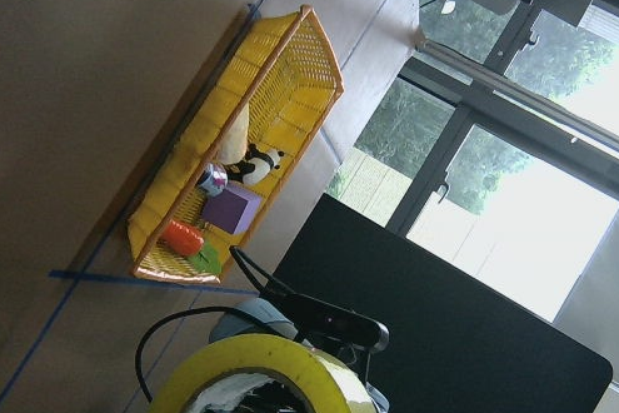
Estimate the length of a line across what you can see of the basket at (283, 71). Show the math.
Actual size ~ 40.1 cm
Edges: (155, 280), (319, 22)
Size in the image = sqrt((319 - 155)**2 + (280 - 22)**2) = 306 px
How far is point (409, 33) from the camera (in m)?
1.447
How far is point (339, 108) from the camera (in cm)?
127.2
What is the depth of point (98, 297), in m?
0.773
